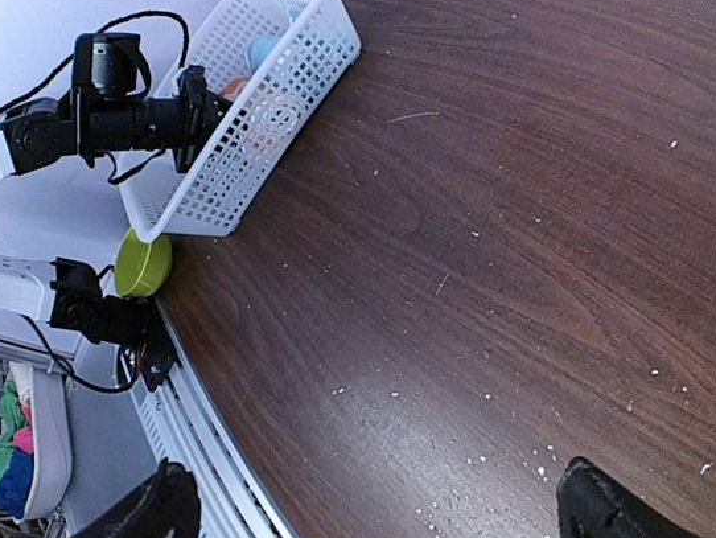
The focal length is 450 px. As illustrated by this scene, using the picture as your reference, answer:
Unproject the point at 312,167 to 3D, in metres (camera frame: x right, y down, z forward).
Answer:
(-0.047, -0.105, 0.455)

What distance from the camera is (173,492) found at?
8.4 cm

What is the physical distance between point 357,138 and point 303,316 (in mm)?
180

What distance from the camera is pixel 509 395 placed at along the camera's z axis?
270 millimetres

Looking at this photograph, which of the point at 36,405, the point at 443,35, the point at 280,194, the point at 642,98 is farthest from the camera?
the point at 36,405

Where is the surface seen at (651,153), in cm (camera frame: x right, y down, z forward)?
(19.8, -7.6, 25.0)

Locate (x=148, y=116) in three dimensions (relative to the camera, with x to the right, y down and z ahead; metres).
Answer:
(-0.212, -0.151, 0.401)

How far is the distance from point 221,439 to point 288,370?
0.117 meters

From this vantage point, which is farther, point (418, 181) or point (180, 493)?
point (418, 181)

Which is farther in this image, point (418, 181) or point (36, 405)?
point (36, 405)

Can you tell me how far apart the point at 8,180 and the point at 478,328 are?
2.276ft

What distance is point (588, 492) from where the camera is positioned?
0.250 ft

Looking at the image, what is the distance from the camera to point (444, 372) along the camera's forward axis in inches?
11.93

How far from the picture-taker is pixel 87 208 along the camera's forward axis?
0.650 m

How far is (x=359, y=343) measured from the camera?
355mm

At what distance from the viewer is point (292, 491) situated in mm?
350

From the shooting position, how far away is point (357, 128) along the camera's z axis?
0.432 metres

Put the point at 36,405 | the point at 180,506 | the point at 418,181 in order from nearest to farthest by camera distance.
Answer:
1. the point at 180,506
2. the point at 418,181
3. the point at 36,405

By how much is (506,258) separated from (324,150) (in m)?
0.236

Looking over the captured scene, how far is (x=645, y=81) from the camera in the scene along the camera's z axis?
0.859 ft

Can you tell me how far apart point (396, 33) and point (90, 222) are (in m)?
0.571

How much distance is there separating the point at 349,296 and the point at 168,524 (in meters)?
0.299

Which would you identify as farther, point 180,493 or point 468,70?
point 468,70
